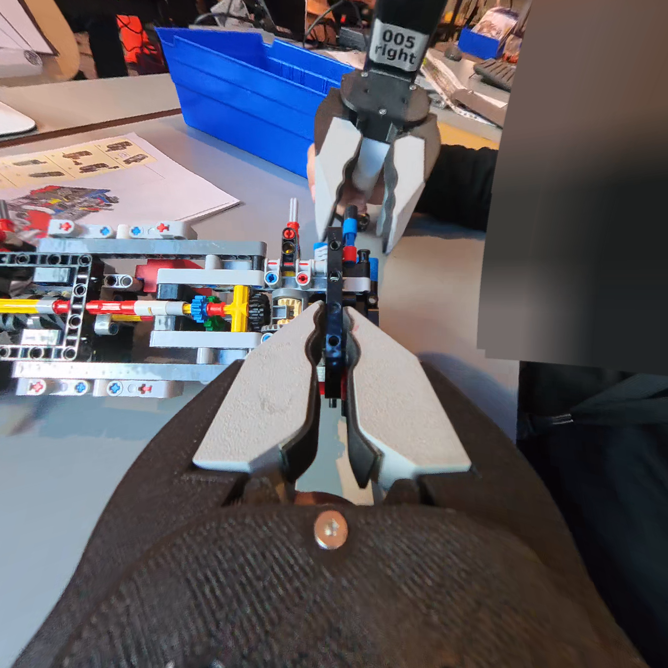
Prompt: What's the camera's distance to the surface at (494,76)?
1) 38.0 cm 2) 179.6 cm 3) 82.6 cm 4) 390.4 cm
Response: 3

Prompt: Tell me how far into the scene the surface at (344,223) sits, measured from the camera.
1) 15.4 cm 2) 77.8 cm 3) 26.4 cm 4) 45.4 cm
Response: 1

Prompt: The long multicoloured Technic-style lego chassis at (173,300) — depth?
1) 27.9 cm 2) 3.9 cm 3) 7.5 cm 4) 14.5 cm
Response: 4

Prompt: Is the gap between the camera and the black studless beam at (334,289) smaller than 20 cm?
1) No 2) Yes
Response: 2

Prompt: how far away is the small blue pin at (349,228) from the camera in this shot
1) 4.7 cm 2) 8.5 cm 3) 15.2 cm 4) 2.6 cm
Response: 3

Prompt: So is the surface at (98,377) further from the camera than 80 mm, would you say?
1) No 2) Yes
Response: 2

